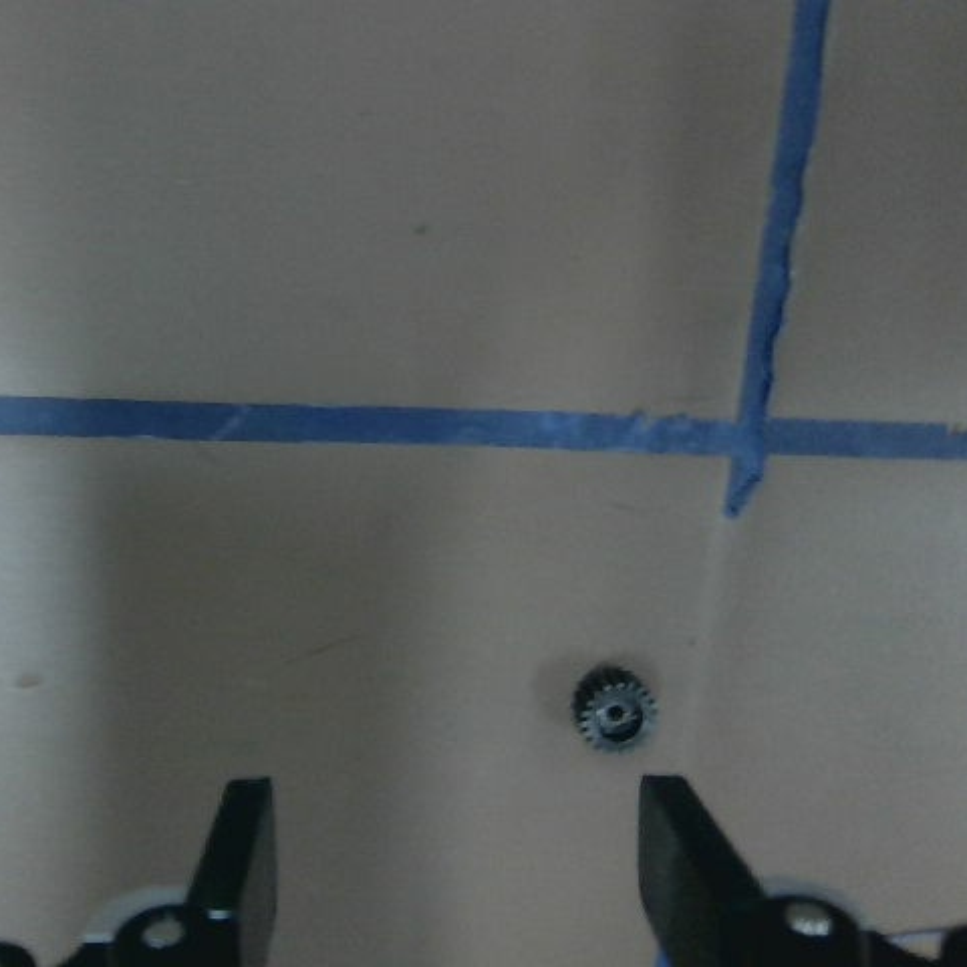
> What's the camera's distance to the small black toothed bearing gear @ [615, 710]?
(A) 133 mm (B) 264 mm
B
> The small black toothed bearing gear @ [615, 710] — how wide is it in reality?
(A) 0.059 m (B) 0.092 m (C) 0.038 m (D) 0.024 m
D
